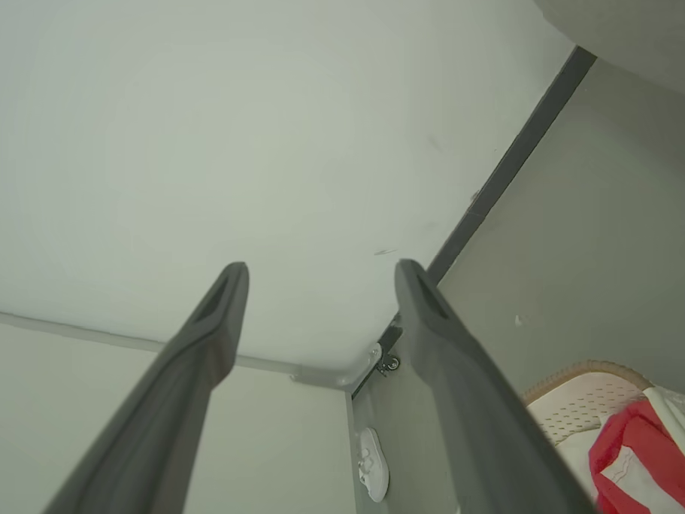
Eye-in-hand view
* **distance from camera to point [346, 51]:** 57.5 cm.
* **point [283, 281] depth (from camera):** 86.8 cm.
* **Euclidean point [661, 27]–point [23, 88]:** 78.0 cm.
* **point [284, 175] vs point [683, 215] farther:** Point [284, 175].
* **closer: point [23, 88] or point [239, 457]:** Point [23, 88].
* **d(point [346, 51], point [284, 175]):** 23.3 cm.
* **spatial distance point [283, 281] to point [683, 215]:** 68.0 cm.
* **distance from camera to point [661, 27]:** 25.0 cm.
